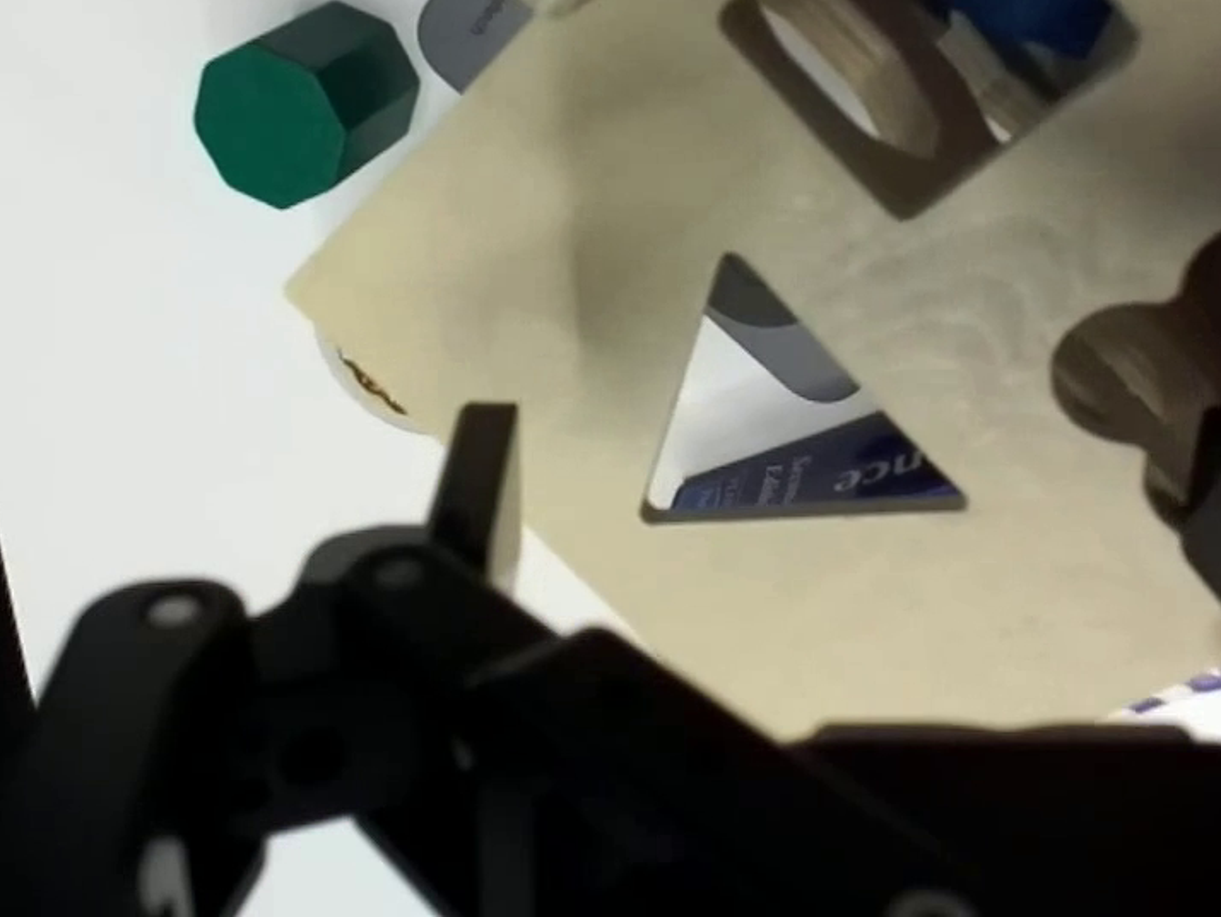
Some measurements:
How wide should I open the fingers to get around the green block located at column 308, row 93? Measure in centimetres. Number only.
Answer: 3.6
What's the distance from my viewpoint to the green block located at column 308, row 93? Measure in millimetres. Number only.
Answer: 280
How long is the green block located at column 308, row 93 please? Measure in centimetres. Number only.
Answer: 5.2
